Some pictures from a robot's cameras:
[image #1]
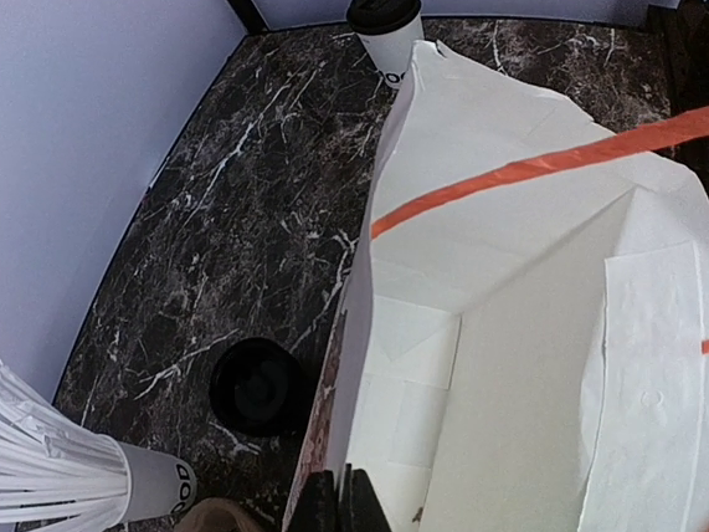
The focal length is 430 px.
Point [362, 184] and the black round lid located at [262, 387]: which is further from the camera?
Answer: Point [362, 184] is the farther one.
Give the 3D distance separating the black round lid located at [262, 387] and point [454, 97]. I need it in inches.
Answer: Somewhere around 12.1 inches.
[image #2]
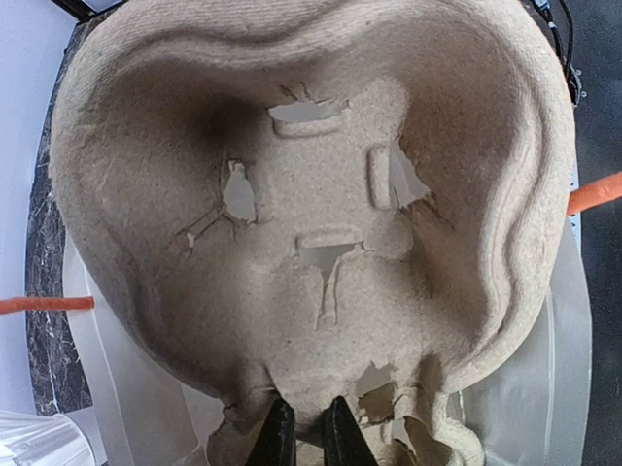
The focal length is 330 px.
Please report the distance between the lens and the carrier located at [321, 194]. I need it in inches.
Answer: Its depth is about 3.8 inches.
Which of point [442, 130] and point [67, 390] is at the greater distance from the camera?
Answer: Point [67, 390] is deeper.
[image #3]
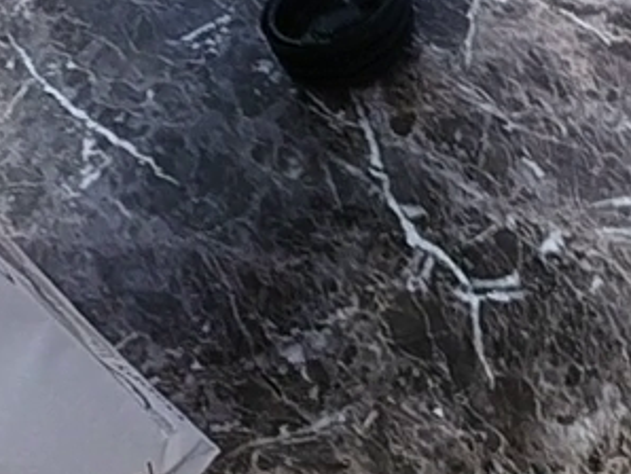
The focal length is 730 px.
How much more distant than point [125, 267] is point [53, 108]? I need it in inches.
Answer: 3.8 inches.
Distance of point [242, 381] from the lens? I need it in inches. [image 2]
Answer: Approximately 3.4 inches.
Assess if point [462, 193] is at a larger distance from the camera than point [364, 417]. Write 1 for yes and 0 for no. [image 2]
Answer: 0
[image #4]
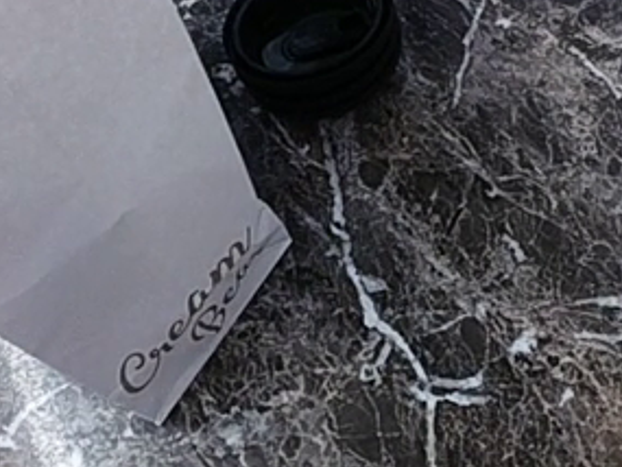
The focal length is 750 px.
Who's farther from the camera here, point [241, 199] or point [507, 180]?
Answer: Point [507, 180].
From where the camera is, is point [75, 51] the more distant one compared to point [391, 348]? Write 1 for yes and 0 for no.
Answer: 0
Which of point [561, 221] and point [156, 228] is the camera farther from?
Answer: I'd go with point [561, 221].
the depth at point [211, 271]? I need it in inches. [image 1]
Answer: That's 19.6 inches.
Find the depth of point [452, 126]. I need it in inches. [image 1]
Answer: It's roughly 5.4 inches from the lens.
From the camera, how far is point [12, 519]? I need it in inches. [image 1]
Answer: I'd estimate 8.8 inches.
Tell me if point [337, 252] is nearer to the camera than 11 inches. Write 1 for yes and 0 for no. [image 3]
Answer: 0
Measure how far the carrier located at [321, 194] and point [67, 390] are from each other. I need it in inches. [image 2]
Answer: They're about 23.2 inches apart.
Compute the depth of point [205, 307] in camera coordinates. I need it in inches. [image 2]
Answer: About 3.5 inches.
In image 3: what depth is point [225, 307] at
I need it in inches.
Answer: It's 14.9 inches away.
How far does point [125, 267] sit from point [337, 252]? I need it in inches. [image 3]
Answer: My estimate is 5.0 inches.
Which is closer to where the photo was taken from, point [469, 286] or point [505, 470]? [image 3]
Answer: Point [505, 470] is the nearer one.
